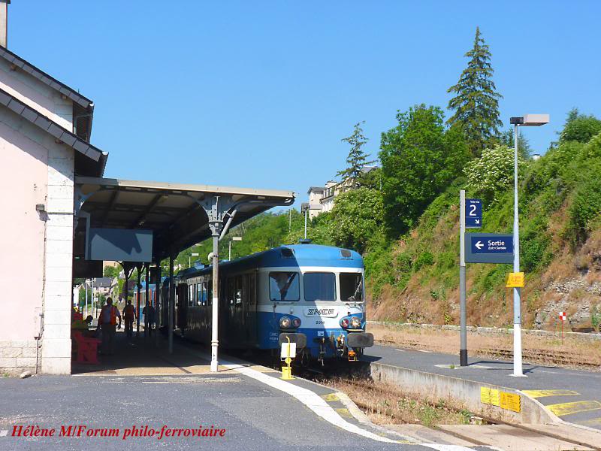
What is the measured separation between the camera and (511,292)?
32.4 metres

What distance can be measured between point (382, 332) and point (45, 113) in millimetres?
24838

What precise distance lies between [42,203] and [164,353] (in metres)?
8.57

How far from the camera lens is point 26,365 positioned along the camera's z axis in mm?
15219

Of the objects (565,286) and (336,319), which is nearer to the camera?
(336,319)

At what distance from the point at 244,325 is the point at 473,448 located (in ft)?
37.4

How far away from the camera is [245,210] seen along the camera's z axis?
66.4 ft

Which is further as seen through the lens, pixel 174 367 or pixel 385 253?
pixel 385 253

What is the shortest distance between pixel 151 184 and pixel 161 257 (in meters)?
12.8

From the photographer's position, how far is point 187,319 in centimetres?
2919

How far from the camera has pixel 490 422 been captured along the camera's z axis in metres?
12.3

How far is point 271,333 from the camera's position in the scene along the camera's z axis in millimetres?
17797

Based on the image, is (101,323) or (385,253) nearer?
(101,323)

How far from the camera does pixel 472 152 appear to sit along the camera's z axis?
6431 centimetres

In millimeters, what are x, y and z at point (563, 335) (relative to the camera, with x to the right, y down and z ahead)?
(8876, 3721, 25375)

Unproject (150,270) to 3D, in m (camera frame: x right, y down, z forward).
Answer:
(-6.60, 1.97, 33.03)

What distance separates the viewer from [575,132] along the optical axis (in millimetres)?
42031

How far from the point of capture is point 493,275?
35.5 meters

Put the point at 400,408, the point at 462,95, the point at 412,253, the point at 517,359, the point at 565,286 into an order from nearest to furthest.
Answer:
1. the point at 400,408
2. the point at 517,359
3. the point at 565,286
4. the point at 412,253
5. the point at 462,95

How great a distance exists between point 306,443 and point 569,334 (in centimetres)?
1889

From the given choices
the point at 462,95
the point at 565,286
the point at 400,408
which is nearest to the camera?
the point at 400,408

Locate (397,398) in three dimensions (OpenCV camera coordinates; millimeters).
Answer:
(1935, 3444, 14930)

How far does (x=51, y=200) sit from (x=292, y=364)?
789 cm
